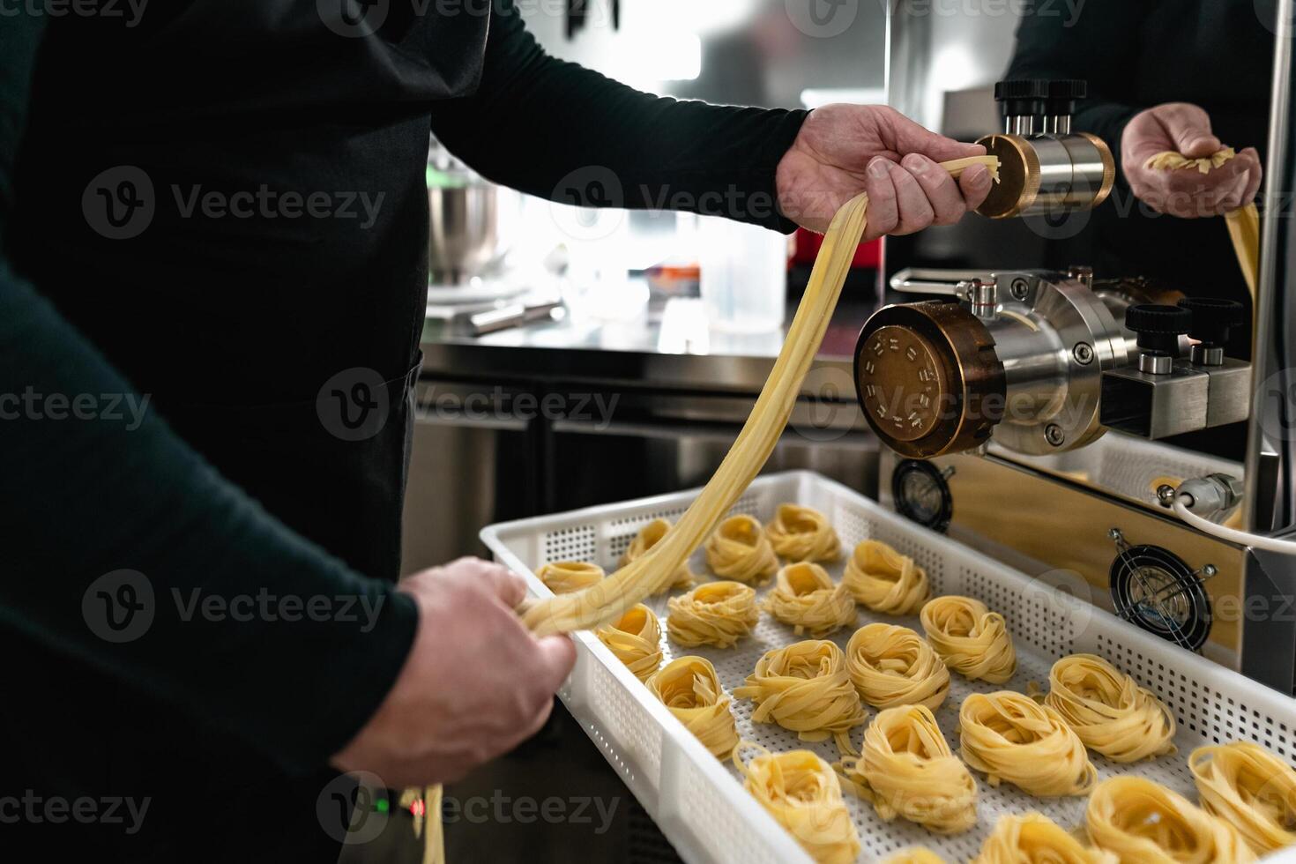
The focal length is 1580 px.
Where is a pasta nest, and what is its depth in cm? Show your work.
Location: (1110, 709)
Edge pixels: (1050, 670), (1173, 751)
Apparent size = √((1173 - 1050)² + (751 - 670)²) = 147 px
Real size ≈ 7.5 cm
Depth = focal length · real size / apparent size = 1580 · 7.5 / 147 = 80.6 cm
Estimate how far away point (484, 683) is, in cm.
61.7
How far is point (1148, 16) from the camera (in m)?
0.869
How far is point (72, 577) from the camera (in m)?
0.580
